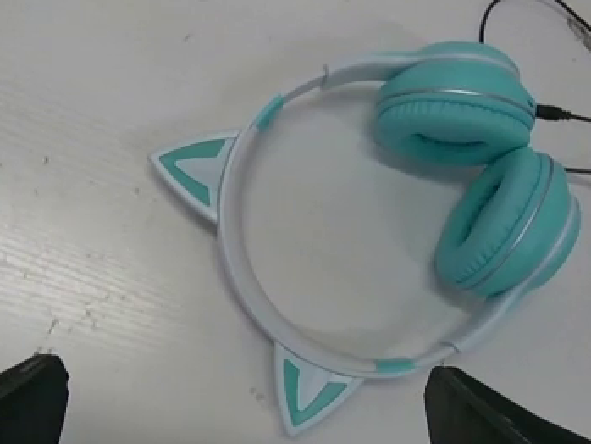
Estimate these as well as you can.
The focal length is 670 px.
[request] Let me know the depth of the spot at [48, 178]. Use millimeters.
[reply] 362 millimeters.
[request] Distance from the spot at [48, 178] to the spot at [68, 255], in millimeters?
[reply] 43 millimeters.
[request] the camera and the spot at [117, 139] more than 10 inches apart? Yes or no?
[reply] Yes.
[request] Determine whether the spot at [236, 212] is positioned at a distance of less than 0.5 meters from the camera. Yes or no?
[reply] Yes.
